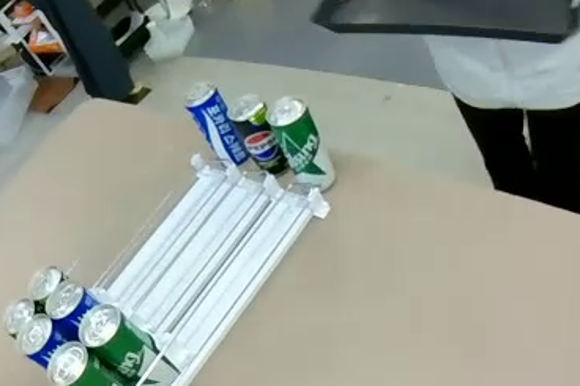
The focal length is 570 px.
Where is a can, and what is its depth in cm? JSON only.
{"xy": [207, 106], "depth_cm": 78.3}
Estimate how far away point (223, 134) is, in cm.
81.5
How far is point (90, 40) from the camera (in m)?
2.54
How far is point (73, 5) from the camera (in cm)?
239.6
